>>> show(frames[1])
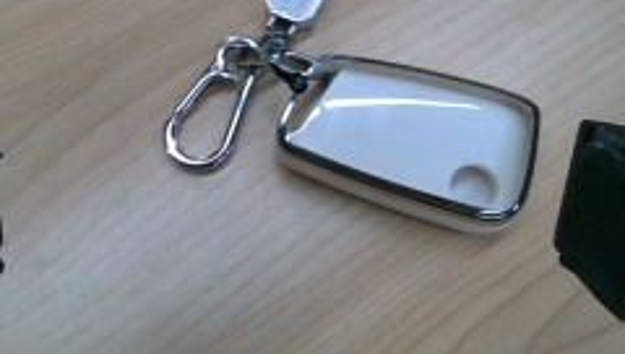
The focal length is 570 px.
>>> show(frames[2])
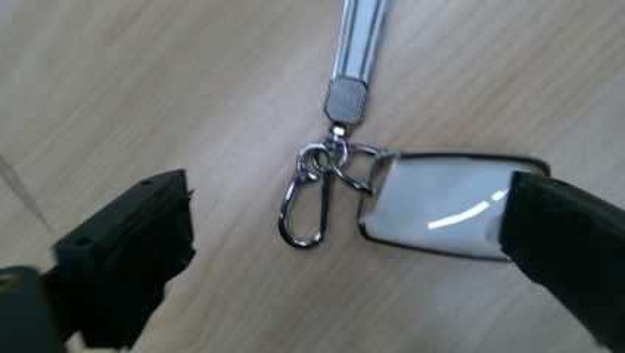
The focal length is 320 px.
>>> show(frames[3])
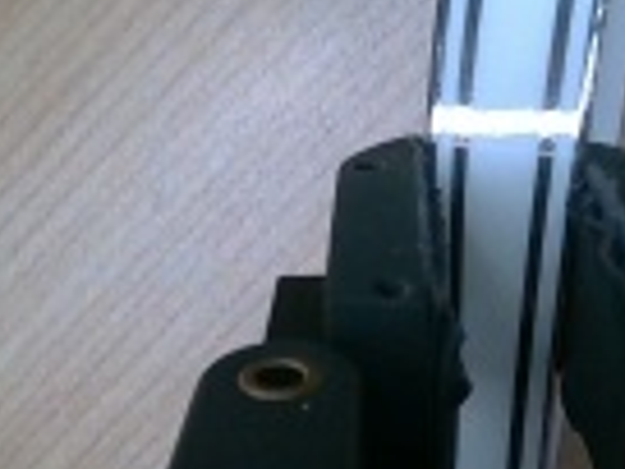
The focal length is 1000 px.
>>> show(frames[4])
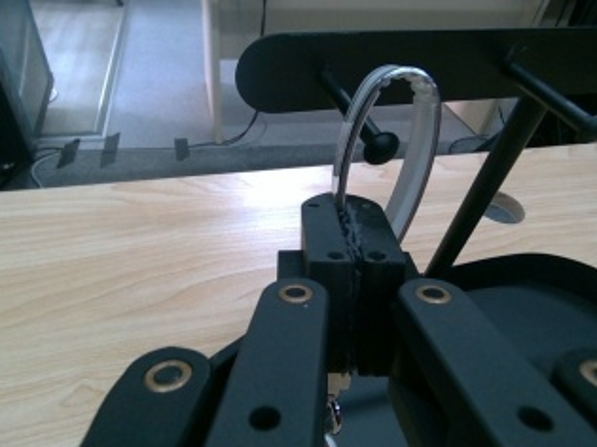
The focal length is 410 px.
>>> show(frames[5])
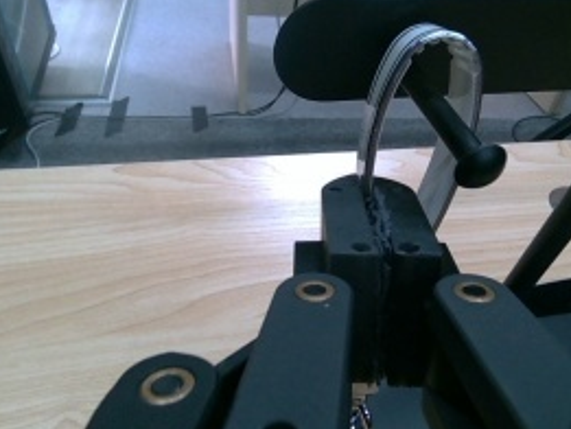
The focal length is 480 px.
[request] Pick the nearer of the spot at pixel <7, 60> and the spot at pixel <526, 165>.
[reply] The spot at pixel <526, 165>
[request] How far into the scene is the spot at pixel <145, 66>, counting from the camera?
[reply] About 1676 millimetres
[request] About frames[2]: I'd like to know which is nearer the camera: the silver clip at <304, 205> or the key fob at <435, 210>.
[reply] The key fob
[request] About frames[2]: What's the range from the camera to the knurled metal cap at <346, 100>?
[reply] About 126 millimetres
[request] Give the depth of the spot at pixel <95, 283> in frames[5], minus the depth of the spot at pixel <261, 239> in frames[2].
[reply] 129 millimetres
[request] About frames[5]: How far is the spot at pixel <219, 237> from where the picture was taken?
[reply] About 303 millimetres
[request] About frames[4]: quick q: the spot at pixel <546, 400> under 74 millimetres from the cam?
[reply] Yes
